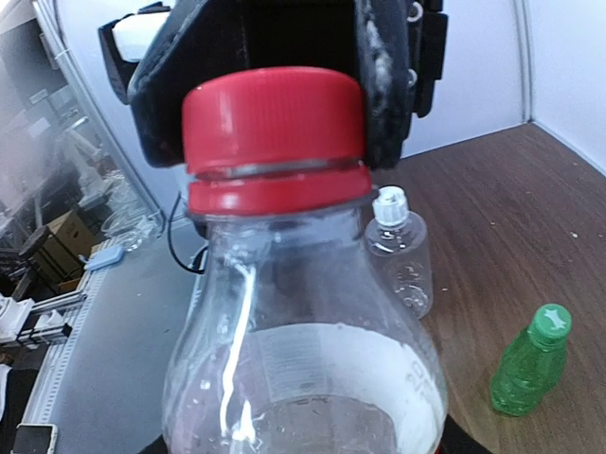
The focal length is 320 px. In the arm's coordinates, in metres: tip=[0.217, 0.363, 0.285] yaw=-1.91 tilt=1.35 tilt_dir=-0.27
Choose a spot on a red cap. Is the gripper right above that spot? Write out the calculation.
Red cap: pixel (276, 115)
Where the gripper would land: (312, 397)
Gap right in the image ≈ 0.019 m (measured parallel to the ground, though from here the point appears left of the landing spot)
Gap up in the image ≈ 0.008 m
Image right, in the arm's axes = (cos(yaw), sin(yaw)) = (cos(-1.91), sin(-1.91)) = (-0.333, -0.943)
Image up, in the arm's axes = (-sin(yaw), cos(yaw)) = (0.943, -0.333)
Move = gap right × image right + gap up × image up = 0.019 × (-0.333, -0.943) + 0.008 × (0.943, -0.333) = (0.001, -0.021) m
Goal = tip + move = (0.217, 0.363) + (0.001, -0.021) = (0.218, 0.342) m
Length of the move = √(0.001² + (-0.021)²) = 0.021 m
Lined up (within 0.02 m)? 0.021 ≥ 0.02, so no
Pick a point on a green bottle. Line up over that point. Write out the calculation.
Green bottle: pixel (533, 361)
Where the gripper would land: (312, 397)
Gap right in the image ≈ 0.133 m
Gap up in the image ≈ 0.047 m
Image right, in the arm's axes = (cos(yaw), sin(yaw)) = (cos(-1.91), sin(-1.91)) = (-0.333, -0.943)
Image up, in the arm's axes = (-sin(yaw), cos(yaw)) = (0.943, -0.333)
Move = gap right × image right + gap up × image up = 0.133 × (-0.333, -0.943) + 0.047 × (0.943, -0.333) = (0.000, -0.141) m
Goal = tip + move = (0.217, 0.363) + (0.000, -0.141) = (0.217, 0.222) m
Length of the move = √(0.000² + (-0.141)²) = 0.141 m
Lined up before moving (within 0.02 m)? 0.141 ≥ 0.02, so no
